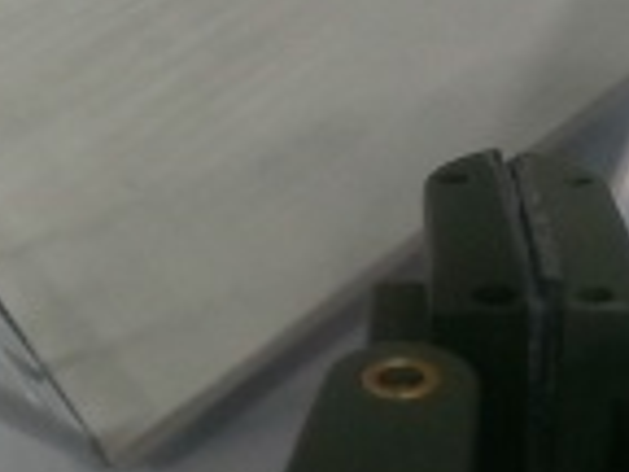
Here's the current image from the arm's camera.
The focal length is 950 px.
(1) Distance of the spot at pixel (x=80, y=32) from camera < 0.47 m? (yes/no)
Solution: Yes.
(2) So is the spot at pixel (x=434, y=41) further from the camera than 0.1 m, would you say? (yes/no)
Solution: Yes.
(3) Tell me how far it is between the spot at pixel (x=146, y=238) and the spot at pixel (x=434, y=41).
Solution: About 0.067 m.
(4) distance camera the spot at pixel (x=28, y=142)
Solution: About 0.185 m.
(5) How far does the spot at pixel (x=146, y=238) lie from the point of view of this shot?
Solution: About 0.175 m.
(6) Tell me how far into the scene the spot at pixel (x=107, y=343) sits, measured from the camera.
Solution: About 0.168 m.
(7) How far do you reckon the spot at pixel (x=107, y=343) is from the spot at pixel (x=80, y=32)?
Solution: About 0.064 m.
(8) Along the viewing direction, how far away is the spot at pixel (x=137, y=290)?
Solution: About 0.171 m.
